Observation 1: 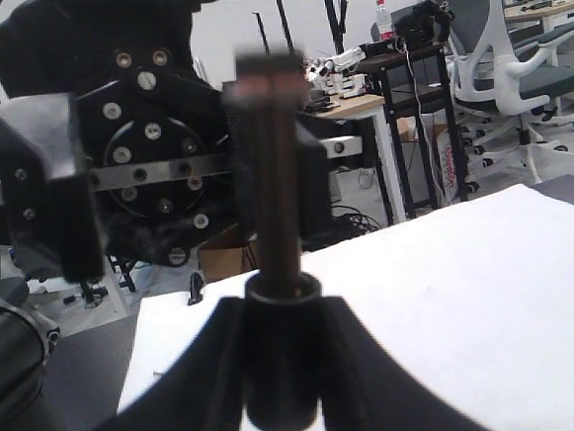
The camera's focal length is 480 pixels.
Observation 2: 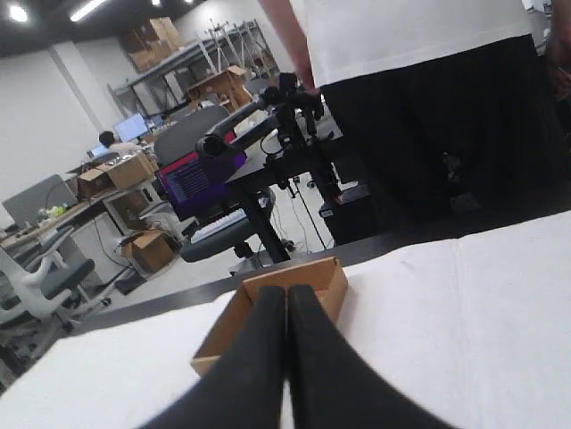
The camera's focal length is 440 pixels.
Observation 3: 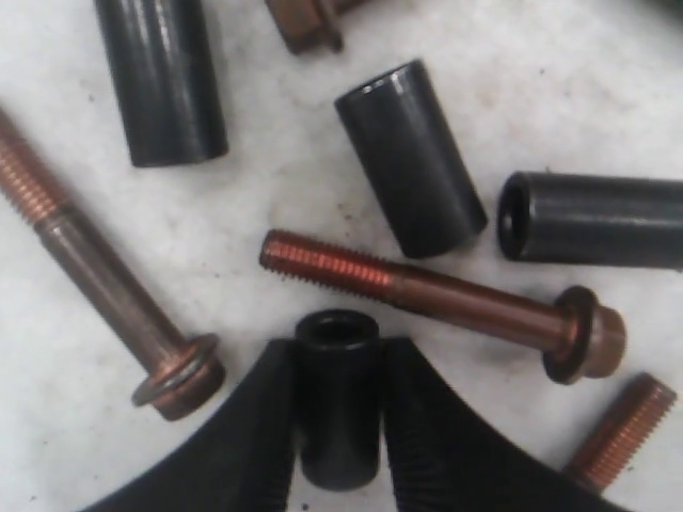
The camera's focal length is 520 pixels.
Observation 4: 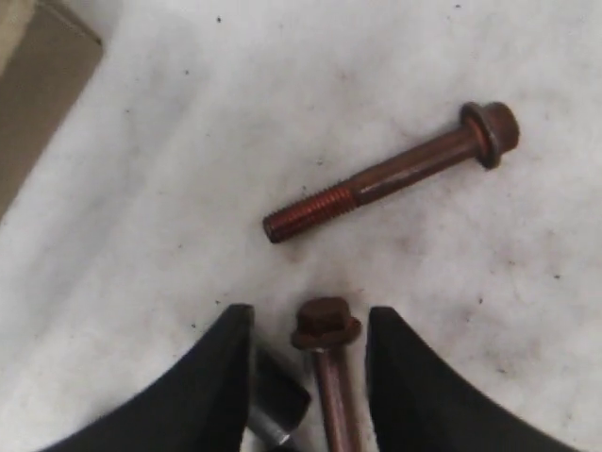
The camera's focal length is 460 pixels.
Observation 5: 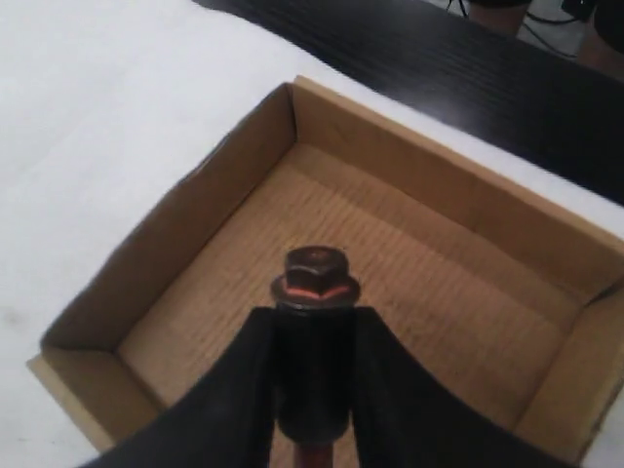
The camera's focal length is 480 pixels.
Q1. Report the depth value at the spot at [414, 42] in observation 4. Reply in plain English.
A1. From the look of it, the spot at [414, 42] in observation 4 is 13.7cm from the camera.

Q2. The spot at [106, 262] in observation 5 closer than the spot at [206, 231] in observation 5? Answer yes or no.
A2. Yes.

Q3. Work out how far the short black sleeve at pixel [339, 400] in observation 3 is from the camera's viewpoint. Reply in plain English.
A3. From the look of it, the short black sleeve at pixel [339, 400] in observation 3 is 10.3cm from the camera.

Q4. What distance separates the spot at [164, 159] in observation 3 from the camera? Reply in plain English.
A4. Along the camera's viewing axis, the spot at [164, 159] in observation 3 is 9.1cm out.

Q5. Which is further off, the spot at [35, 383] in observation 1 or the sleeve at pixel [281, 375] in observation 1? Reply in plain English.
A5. Given the spot at [35, 383] in observation 1 and the sleeve at pixel [281, 375] in observation 1, the farther one from the lens is the spot at [35, 383] in observation 1.

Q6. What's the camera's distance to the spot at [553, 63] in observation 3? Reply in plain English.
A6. The z-distance from the camera to the spot at [553, 63] in observation 3 is 10.3cm.

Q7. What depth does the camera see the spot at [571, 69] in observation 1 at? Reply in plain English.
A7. The spot at [571, 69] in observation 1 appears at a camera distance of 215.6cm.

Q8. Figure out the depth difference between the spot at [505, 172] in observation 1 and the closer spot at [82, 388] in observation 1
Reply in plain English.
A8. Taking the spot at [82, 388] in observation 1 as the reference, the spot at [505, 172] in observation 1 is farther away by 185.6cm.

